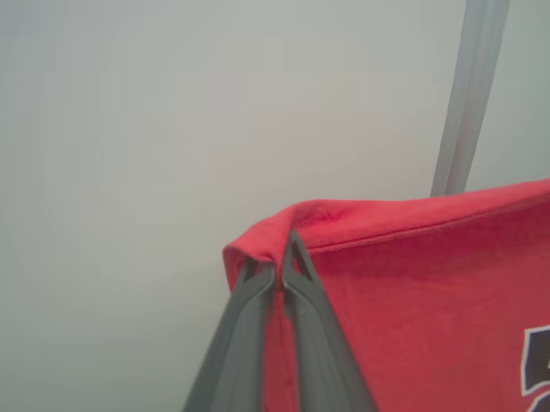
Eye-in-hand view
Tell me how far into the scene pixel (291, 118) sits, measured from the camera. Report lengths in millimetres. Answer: It's about 252 millimetres away.
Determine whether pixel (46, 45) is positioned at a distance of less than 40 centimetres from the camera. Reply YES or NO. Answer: YES.
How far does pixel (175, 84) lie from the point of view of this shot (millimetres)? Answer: Around 213 millimetres.
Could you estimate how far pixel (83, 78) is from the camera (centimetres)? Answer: Around 19.4 centimetres.
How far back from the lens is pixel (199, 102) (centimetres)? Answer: Looks like 22.4 centimetres.
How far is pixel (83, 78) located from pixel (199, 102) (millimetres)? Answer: About 80 millimetres apart.
